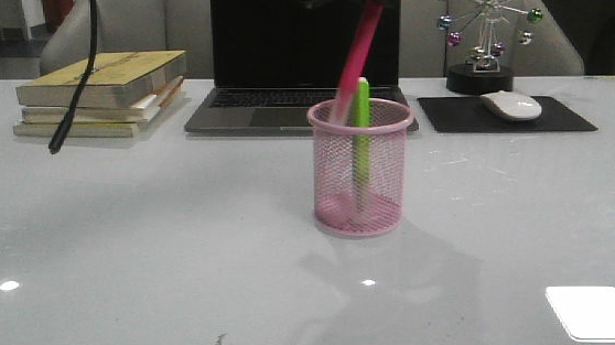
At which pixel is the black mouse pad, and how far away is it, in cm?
(494, 111), 74.1 cm
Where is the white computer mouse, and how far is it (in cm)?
(516, 106), 73.1 cm
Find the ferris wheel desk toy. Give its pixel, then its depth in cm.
(471, 19), 112.0 cm
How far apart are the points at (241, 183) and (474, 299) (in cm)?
28.0
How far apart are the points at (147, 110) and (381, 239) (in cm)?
40.2
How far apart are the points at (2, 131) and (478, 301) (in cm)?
65.9
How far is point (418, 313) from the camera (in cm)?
37.3
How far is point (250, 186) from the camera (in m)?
0.565
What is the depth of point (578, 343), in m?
0.343
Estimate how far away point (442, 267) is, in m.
0.424
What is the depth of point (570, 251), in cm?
44.3
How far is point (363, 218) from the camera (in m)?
0.452
